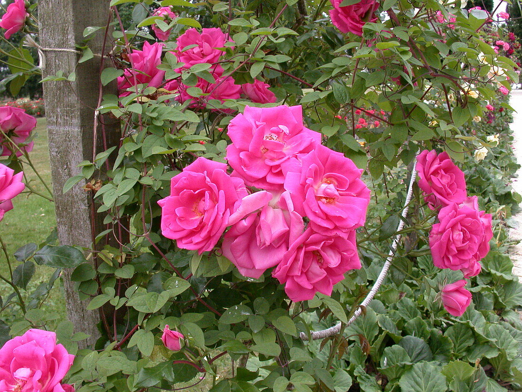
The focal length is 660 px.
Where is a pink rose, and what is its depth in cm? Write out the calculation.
Pixel: (205, 204)
Endpoints: (162, 229), (243, 183)
Span in pixels = sqrt((243 - 162)^2 + (229 - 183)^2) = 93 px
Physical span: about 9.4 cm
Depth = focal length * physical span / span in pixels = 660 * 9.4 / 93 = 66.7 cm
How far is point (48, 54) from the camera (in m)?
0.914
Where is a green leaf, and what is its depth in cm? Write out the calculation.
Pixel: (59, 256)
Endpoints: (34, 255), (84, 257)
Span in pixels = sqrt((84 - 34)^2 + (257 - 255)^2) = 50 px
Physical span: about 6.5 cm
Depth = focal length * physical span / span in pixels = 660 * 6.5 / 50 = 85.8 cm
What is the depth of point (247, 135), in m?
0.695
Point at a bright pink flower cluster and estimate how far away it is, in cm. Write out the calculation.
Pixel: (274, 205)
Endpoints: (181, 173), (354, 231)
Span in pixels = sqrt((354 - 181)^2 + (231 - 173)^2) = 182 px
Physical span: about 18.3 cm
Depth = focal length * physical span / span in pixels = 660 * 18.3 / 182 = 66.4 cm
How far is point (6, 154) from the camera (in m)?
0.982
